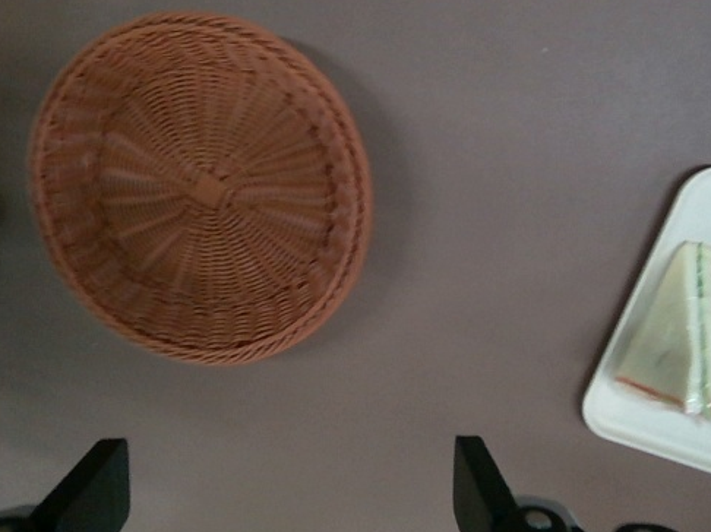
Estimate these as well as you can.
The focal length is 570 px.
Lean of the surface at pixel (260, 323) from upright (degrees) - 33°
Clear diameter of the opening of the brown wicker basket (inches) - 10.8 inches
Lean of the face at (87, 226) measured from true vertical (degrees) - 37°
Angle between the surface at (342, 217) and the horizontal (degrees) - 60°
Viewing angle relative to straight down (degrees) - 20°
